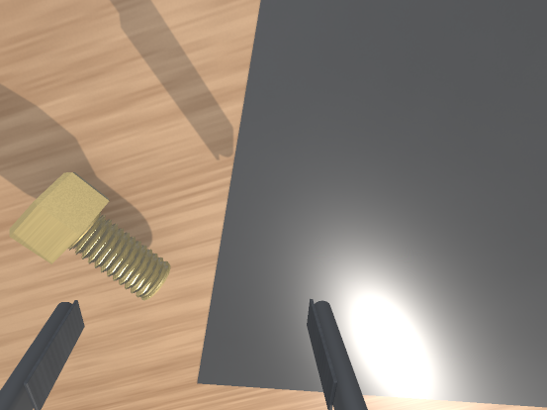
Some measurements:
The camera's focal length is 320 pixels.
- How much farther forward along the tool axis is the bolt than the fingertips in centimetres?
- 1.5 centimeters
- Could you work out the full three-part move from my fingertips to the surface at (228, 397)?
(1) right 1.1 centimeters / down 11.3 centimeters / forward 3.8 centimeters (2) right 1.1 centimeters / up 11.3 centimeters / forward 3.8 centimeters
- (1) right 1.1 centimeters / down 11.3 centimeters / forward 3.8 centimeters
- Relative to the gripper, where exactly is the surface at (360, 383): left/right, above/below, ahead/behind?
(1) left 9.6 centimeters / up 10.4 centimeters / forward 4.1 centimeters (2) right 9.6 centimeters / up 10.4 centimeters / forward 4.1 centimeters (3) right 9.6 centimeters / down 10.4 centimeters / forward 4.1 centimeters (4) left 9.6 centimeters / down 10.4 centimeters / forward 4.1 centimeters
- (3) right 9.6 centimeters / down 10.4 centimeters / forward 4.1 centimeters
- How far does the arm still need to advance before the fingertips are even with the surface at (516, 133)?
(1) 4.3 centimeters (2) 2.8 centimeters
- (1) 4.3 centimeters
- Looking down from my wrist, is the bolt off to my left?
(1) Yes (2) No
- (1) Yes
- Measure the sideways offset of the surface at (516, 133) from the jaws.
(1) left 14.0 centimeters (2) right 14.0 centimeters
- (2) right 14.0 centimeters
